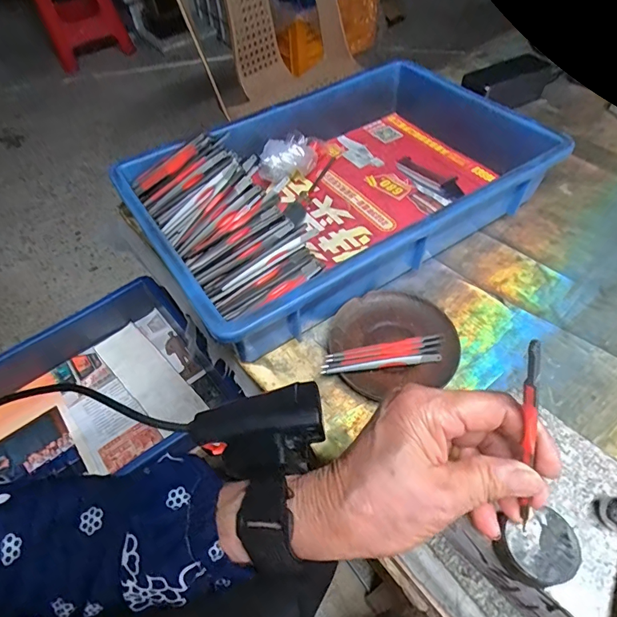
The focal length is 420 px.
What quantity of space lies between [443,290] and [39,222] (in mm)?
1194

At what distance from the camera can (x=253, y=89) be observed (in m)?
0.968

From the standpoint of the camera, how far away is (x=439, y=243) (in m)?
0.448

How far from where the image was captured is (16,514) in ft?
0.710

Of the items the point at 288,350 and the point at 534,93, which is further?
the point at 534,93

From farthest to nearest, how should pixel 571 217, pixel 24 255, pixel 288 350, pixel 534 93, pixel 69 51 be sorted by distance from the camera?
pixel 69 51
pixel 24 255
pixel 534 93
pixel 571 217
pixel 288 350

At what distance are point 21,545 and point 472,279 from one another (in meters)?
0.417

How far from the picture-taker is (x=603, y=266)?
1.436ft

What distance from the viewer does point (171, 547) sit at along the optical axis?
0.661 feet

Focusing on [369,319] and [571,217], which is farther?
[571,217]

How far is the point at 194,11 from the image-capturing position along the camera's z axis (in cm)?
185.3

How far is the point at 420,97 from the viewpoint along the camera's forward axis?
1.930 ft

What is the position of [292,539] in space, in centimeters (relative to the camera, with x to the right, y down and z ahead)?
(-0.7, 10.6, 19.3)

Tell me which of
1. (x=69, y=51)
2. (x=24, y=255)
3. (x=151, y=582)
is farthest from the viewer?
(x=69, y=51)

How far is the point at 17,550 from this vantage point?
0.207m

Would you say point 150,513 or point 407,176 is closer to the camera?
point 150,513

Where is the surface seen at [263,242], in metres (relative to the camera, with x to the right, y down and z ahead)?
(-0.041, -0.060, 0.381)

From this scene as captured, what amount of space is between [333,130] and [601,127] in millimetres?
377

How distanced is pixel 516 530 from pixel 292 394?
5.46 inches

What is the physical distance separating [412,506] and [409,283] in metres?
0.284

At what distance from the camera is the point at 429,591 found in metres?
0.286

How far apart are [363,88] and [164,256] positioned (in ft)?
1.245

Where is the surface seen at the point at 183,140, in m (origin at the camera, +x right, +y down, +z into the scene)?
(-0.140, -0.188, 0.470)
